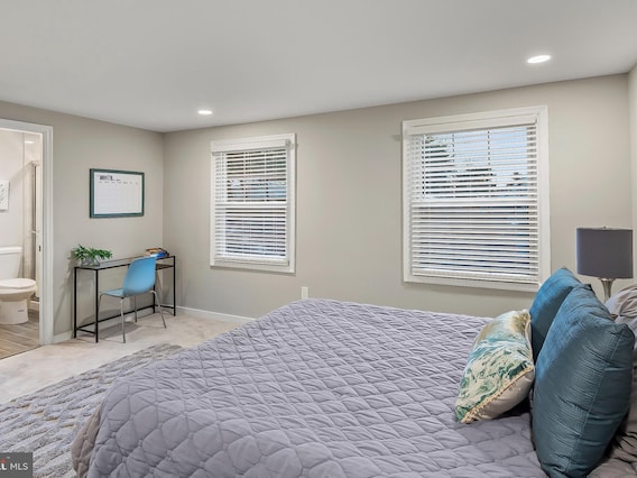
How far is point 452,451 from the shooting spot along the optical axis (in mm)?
1226

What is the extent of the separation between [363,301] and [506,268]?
1.40 m

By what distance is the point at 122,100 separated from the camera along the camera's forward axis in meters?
3.83

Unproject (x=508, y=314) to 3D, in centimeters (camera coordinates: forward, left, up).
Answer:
(192, -89, -36)

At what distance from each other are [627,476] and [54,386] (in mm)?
3595

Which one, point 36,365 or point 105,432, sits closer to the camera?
point 105,432

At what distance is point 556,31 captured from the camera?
2.45 metres

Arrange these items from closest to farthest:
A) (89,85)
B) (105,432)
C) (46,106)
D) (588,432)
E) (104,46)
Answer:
(588,432), (105,432), (104,46), (89,85), (46,106)

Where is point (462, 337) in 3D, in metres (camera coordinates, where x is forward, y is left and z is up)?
(2.24, -0.79, -0.54)

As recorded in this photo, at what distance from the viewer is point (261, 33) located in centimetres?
242

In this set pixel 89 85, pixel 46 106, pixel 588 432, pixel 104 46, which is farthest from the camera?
pixel 46 106

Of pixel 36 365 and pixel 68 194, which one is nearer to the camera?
pixel 36 365

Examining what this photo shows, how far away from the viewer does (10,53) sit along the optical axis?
8.84 feet

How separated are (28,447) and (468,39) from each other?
3570 millimetres

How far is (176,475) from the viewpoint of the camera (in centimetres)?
132

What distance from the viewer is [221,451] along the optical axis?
1264 millimetres

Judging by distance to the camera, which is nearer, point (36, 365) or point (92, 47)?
point (92, 47)

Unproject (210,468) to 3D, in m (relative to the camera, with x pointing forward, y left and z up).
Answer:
(1.26, 0.34, -0.71)

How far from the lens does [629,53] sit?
9.09ft

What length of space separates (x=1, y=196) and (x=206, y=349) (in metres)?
4.97

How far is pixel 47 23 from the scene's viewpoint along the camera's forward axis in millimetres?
2272

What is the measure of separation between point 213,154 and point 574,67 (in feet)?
12.6

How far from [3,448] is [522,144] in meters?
4.26
